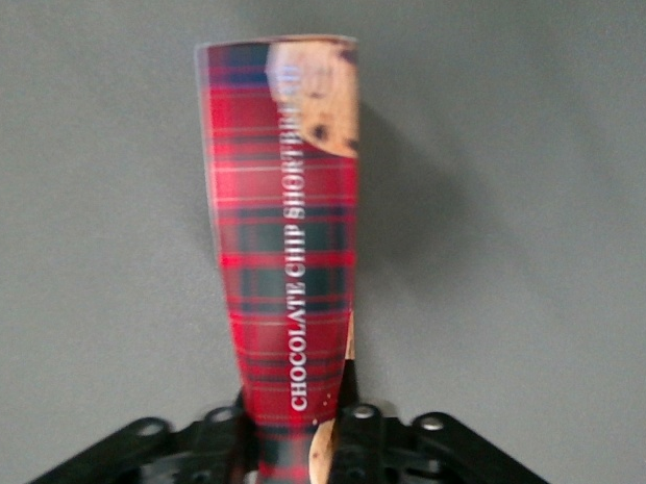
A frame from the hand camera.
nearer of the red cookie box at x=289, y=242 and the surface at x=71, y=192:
The red cookie box at x=289, y=242
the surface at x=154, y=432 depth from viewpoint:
4.2 inches
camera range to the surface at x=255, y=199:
4.2 inches
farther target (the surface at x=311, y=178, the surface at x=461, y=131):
The surface at x=461, y=131
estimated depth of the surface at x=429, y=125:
7.4 inches
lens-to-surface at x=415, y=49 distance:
7.1 inches
